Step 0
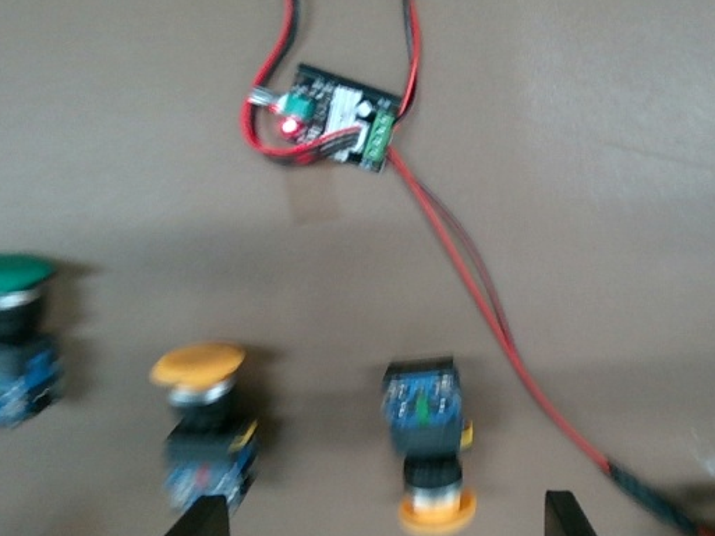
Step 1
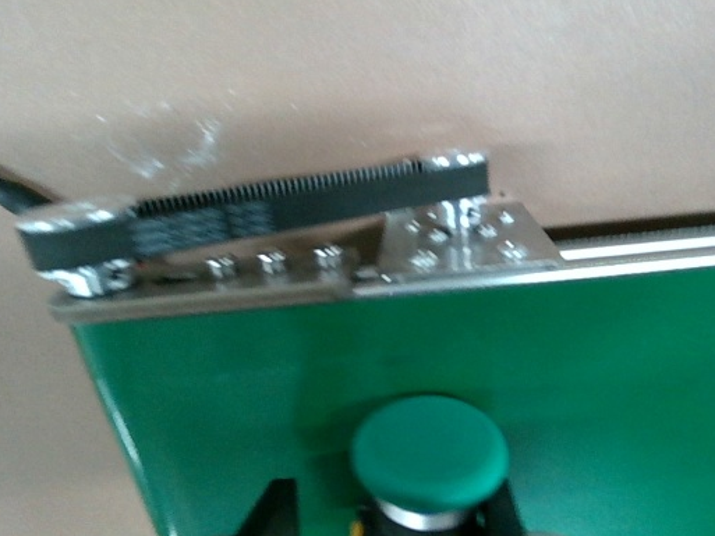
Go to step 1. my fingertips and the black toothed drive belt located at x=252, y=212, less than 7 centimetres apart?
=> No.
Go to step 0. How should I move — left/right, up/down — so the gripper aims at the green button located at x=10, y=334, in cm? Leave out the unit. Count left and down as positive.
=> [18.5, -3.8]
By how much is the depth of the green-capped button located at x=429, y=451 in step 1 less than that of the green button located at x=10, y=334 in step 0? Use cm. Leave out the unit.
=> 11.3
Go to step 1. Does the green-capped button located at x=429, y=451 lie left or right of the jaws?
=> right
